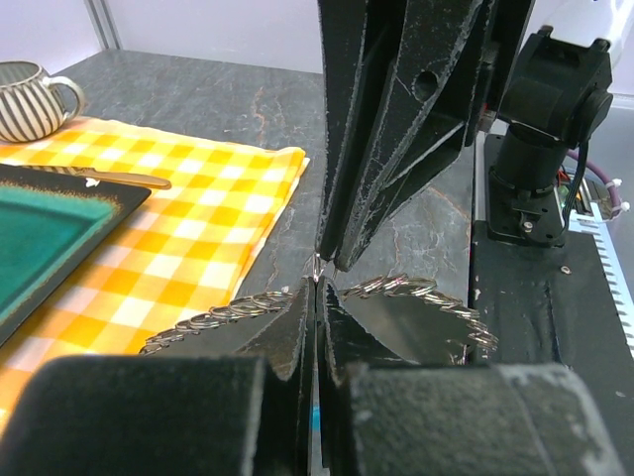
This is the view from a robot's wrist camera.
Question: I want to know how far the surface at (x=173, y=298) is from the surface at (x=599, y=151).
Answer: about 531 mm

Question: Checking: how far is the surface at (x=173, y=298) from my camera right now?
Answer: about 312 mm

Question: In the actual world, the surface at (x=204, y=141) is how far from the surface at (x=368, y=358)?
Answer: about 466 mm

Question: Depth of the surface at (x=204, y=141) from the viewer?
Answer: about 491 mm

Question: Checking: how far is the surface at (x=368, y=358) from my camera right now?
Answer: about 78 mm

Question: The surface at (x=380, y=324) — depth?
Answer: about 165 mm

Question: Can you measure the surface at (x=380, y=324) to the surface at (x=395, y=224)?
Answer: about 235 mm

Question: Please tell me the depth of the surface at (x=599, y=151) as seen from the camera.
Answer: about 491 mm

